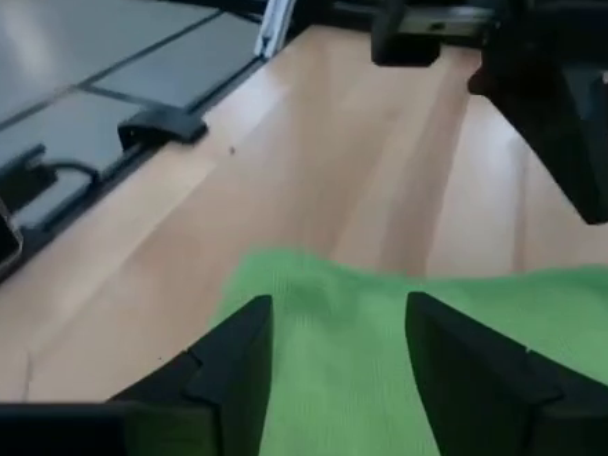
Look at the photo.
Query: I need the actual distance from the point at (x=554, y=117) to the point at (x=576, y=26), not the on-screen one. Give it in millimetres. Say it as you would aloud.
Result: thirty-one millimetres
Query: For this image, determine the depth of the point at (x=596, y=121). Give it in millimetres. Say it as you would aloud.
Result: one hundred sixty millimetres
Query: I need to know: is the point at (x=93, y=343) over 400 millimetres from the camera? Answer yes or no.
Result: no
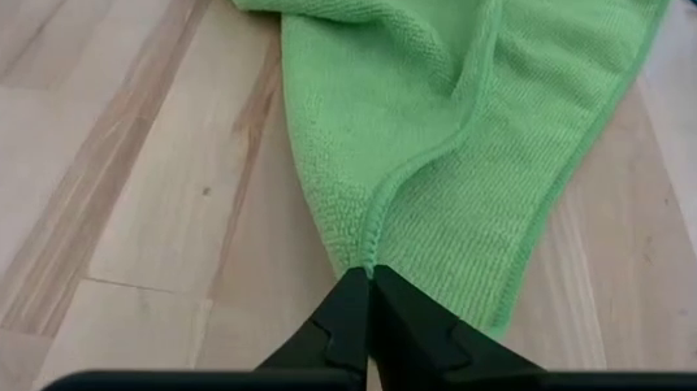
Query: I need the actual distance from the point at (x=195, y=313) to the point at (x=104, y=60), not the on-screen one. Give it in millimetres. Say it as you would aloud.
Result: one hundred thirty-four millimetres
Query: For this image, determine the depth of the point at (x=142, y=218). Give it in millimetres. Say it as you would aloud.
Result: one hundred fifty-six millimetres
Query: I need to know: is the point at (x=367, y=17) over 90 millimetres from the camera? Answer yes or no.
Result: yes
